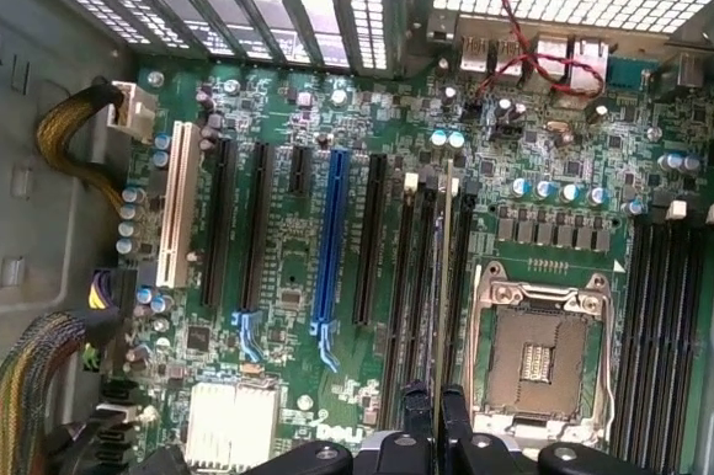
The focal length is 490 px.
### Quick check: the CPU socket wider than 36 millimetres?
Yes

